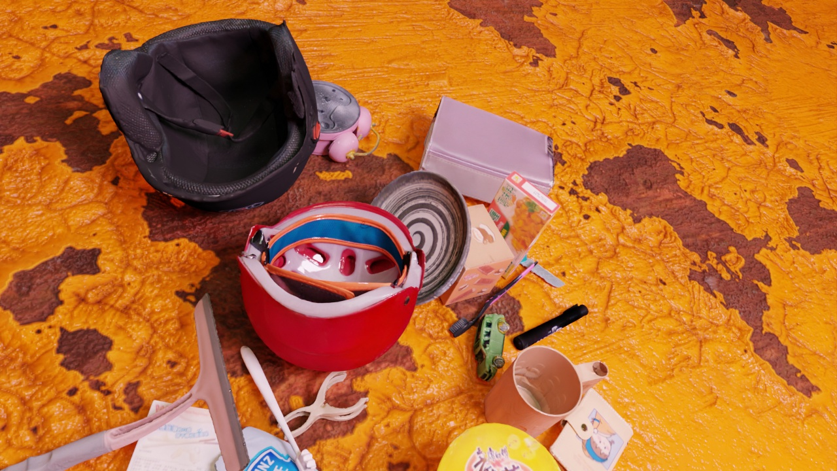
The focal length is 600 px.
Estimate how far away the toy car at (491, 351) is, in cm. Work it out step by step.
Opposite edges: (494, 313), (485, 381)
Real span across the line of sight: about 8.7 cm
Span in the image = sqrt((494 - 485)^2 + (381 - 313)^2) = 69 px
Depth = focal length * real span / span in the image = 600 * 8.7 / 69 = 75.7 cm
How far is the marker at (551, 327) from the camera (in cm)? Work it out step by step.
Opposite edges: (514, 345), (586, 306)
Real span across the line of sight: about 11.3 cm
Span in the image = sqrt((586 - 514)^2 + (345 - 306)^2) = 82 px
Depth = focal length * real span / span in the image = 600 * 11.3 / 82 = 82.7 cm
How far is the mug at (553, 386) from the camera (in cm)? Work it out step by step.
Opposite edges: (485, 418), (607, 367)
Real span across the line of sight: about 15.8 cm
Span in the image = sqrt((607 - 485)^2 + (418 - 367)^2) = 132 px
Depth = focal length * real span / span in the image = 600 * 15.8 / 132 = 71.8 cm
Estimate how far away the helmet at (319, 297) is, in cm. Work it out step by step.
Opposite edges: (239, 280), (423, 280)
Real span across the line of sight: about 21.6 cm
Span in the image = 423 - 239 = 184 px
Depth = focal length * real span / span in the image = 600 * 21.6 / 184 = 70.4 cm
